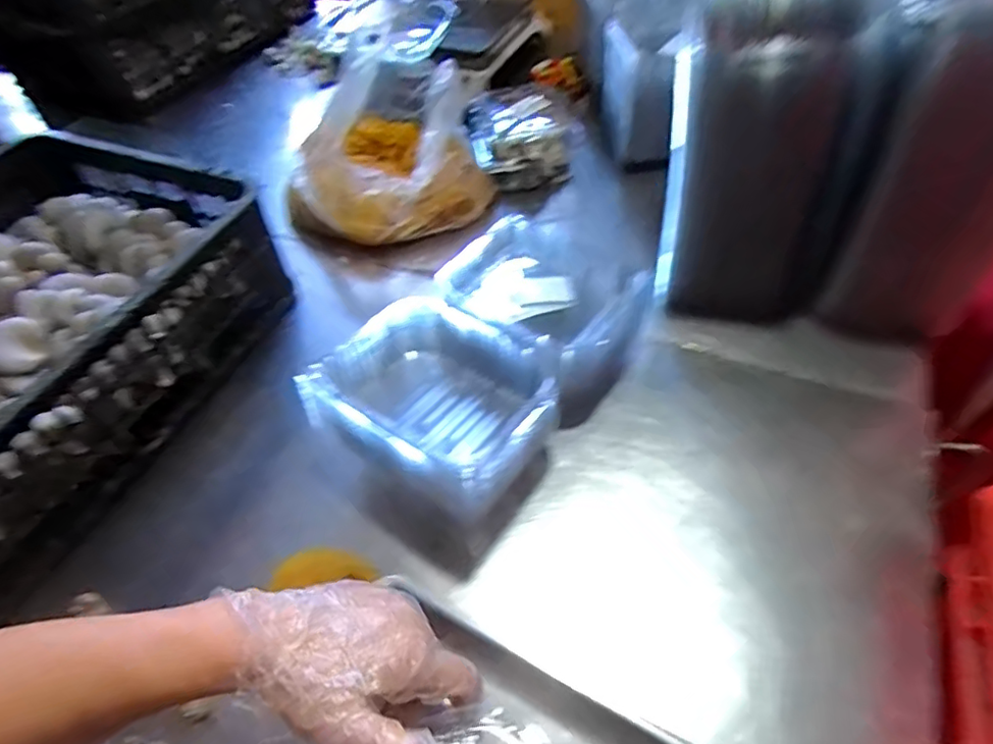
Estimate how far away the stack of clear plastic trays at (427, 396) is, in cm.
57.6
